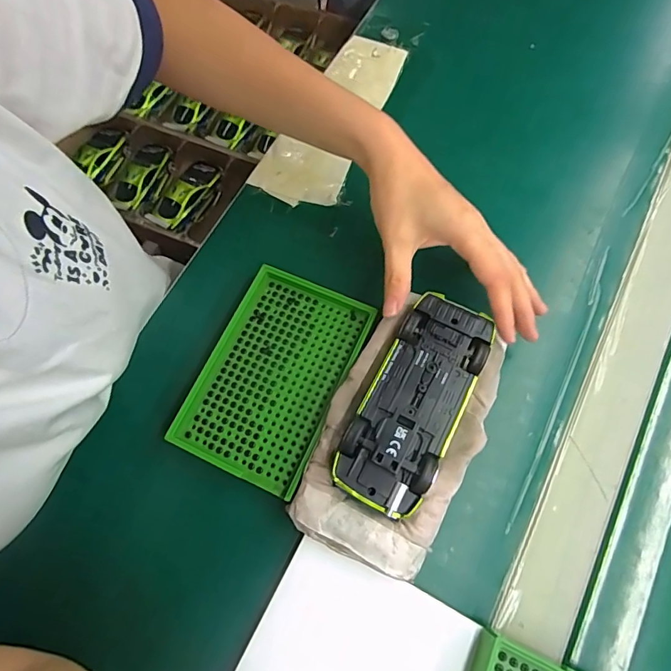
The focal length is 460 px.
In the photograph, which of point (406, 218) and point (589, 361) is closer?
point (406, 218)

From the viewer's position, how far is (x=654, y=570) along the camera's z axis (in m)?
0.280

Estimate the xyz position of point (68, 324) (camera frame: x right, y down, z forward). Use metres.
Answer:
(-0.130, -0.005, 0.223)

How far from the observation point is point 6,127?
7.96 inches

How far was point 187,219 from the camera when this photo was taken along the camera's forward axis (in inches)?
25.30

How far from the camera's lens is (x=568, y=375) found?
0.316 m

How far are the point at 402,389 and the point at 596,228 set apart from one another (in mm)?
214

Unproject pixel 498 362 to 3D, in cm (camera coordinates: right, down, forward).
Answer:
(10.3, 1.7, 28.8)

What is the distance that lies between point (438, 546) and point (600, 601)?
9.9cm

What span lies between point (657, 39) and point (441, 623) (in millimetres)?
539

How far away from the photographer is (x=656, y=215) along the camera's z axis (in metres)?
0.358

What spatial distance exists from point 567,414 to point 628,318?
88mm

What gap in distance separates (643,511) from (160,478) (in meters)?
0.314

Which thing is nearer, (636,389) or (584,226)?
(636,389)

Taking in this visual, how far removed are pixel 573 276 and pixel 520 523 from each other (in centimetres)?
18.0

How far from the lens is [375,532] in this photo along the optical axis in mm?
258

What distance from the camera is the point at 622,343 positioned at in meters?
0.324

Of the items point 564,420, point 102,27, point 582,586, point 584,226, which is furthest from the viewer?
point 584,226

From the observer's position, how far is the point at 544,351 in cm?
31.8

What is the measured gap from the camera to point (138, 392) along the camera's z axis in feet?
1.089

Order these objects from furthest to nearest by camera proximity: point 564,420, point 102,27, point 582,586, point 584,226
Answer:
1. point 584,226
2. point 564,420
3. point 582,586
4. point 102,27

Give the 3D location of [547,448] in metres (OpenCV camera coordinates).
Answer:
(0.140, 0.074, 0.303)

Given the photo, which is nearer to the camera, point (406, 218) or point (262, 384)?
point (406, 218)
